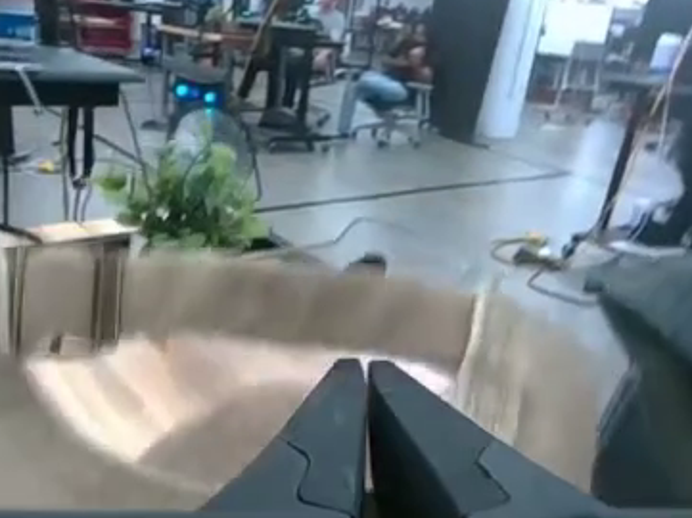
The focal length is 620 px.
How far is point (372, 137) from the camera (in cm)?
515.8
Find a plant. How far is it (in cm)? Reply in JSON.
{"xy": [184, 200], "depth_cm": 59.8}
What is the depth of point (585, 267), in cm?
328.6
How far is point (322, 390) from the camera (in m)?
0.091
